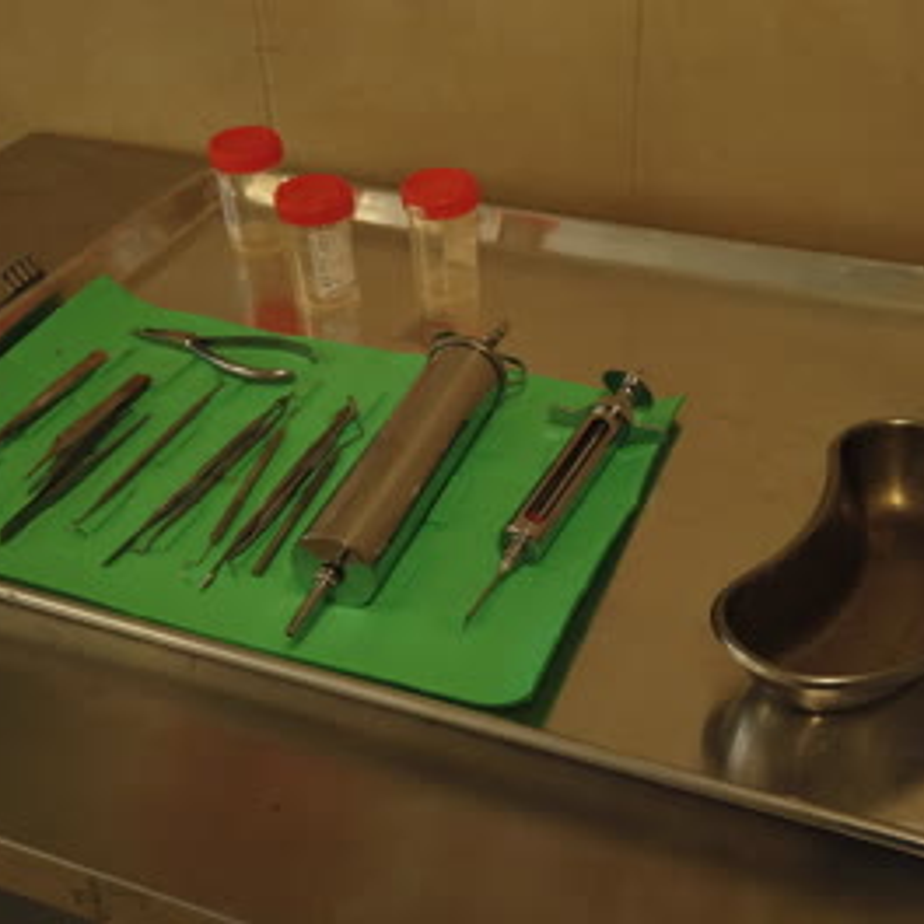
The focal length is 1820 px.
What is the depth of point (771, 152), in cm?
108.2
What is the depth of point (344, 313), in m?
1.06
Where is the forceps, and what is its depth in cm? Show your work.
Pixel: (232, 341)
Endpoints: (138, 334), (313, 362)
Apparent size = √((313 − 138)² + (362 − 334)²) = 177 px
Actual size ≈ 9.8 cm
Depth = focal length × actual size ÷ apparent size = 1820 × 9.8 ÷ 177 = 100.8 cm
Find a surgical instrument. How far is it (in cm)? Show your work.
Pixel: (400, 474)
Endpoints: (292, 635), (502, 327)
Apparent size = √((502 − 292)² + (635 − 327)²) = 373 px
Actual size ≈ 17.9 cm
Depth = focal length × actual size ÷ apparent size = 1820 × 17.9 ÷ 373 = 87.3 cm
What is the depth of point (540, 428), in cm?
94.2
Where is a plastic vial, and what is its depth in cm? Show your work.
Pixel: (446, 250)
Endpoints: (439, 169), (453, 330)
Apparent size = √((453 − 439)² + (330 − 169)²) = 162 px
Actual size ≈ 9.5 cm
Depth = focal length × actual size ÷ apparent size = 1820 × 9.5 ÷ 162 = 106.7 cm
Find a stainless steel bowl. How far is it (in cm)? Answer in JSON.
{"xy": [880, 568], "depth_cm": 86.4}
